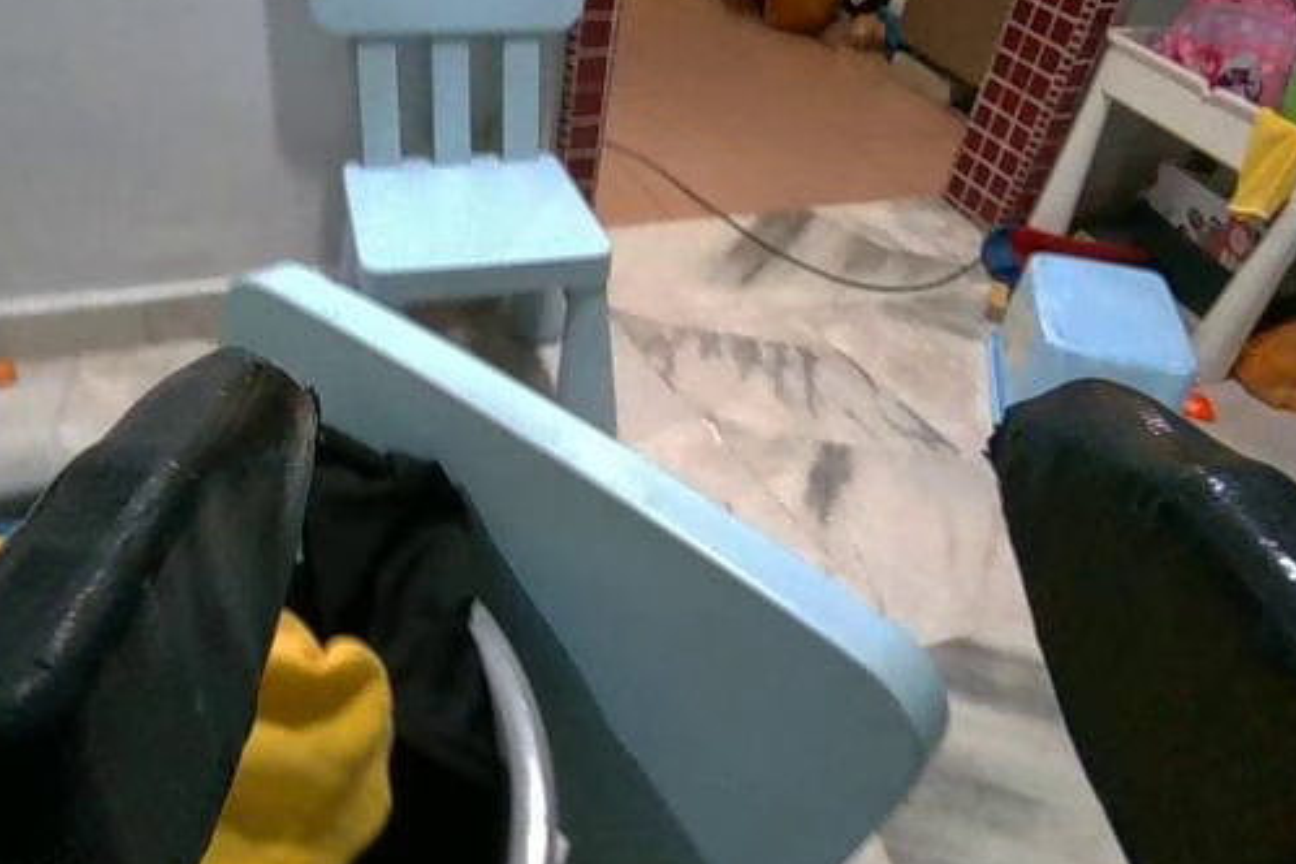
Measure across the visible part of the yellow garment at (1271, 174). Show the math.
Actual size ≈ 13.6 cm
Edges: (1257, 219), (1290, 120)
Size in the image = √((1290 - 1257)² + (219 - 120)²) = 104 px
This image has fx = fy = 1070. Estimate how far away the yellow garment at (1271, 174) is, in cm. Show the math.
Distance = focal length × actual size / size in the image = 1070 × 13.6 / 104 = 139.9 cm
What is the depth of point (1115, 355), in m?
1.349
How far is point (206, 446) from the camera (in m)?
0.078
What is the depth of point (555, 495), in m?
0.416
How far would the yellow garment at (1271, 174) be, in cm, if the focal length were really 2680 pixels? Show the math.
Distance = focal length × actual size / size in the image = 2680 × 13.6 / 104 = 350.5 cm
